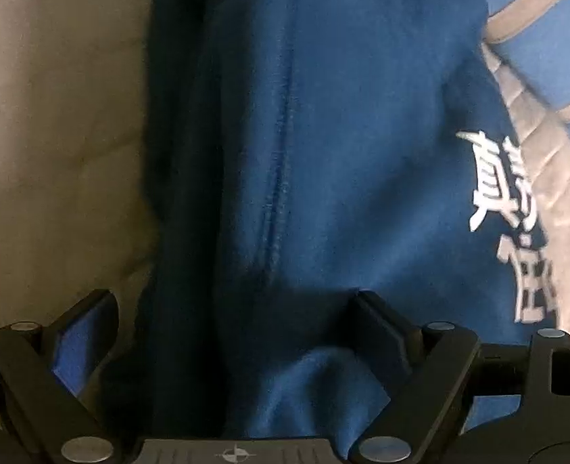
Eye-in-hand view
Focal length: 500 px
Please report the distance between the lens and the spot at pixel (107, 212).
The camera is 17.1 centimeters from the spot at pixel (107, 212).
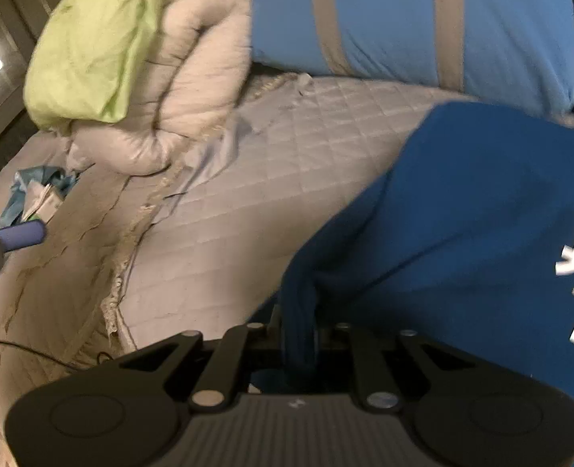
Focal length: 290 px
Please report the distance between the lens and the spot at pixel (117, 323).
The camera is 30.4 centimeters from the spot at pixel (117, 323).
